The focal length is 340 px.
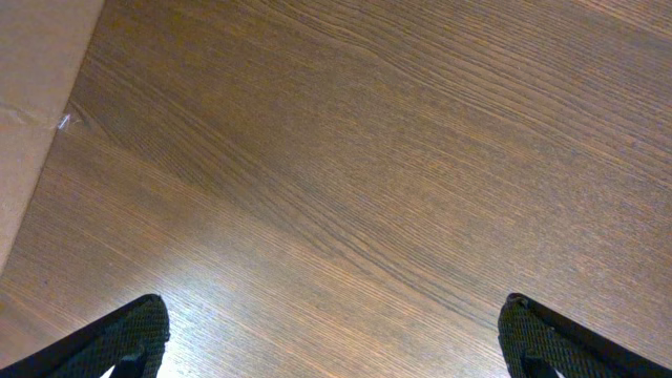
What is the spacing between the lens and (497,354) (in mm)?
291

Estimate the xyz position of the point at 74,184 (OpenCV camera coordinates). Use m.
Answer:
(-0.275, -0.006, 0.352)

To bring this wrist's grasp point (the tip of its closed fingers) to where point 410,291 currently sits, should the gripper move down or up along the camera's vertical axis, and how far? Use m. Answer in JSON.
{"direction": "down", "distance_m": 0.056}

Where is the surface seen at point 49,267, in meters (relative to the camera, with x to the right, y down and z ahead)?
(-0.309, 0.083, 0.362)

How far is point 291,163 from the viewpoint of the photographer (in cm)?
31.3

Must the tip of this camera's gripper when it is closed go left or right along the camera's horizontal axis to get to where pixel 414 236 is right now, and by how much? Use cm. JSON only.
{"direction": "right", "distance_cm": 6.8}

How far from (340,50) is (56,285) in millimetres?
384

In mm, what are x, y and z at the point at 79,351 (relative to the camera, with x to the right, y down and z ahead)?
(-49, 31, 64)

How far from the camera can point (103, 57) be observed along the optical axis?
34.1 centimetres

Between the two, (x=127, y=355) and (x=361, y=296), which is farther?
(x=361, y=296)

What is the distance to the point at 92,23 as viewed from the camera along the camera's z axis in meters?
0.341

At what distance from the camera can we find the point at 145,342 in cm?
8.5

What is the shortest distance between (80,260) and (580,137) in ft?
1.605

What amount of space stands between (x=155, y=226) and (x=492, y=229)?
0.317 metres

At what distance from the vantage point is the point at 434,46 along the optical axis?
29.0cm

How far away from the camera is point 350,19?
0.300 m

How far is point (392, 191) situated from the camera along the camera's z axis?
300mm

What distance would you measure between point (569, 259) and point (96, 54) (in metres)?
0.483

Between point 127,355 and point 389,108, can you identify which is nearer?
point 127,355

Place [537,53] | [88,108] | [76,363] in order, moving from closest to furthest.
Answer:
1. [76,363]
2. [537,53]
3. [88,108]

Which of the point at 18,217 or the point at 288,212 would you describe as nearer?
the point at 288,212

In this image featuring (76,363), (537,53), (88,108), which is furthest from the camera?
(88,108)

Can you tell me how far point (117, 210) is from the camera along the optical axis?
34.5 centimetres

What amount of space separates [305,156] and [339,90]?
6.7 centimetres

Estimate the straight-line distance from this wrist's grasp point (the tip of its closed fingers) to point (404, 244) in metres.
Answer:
0.214

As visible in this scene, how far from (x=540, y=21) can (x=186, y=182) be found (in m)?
0.343

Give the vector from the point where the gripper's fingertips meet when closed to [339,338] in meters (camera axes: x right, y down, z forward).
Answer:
(0.003, 0.103, 0.218)
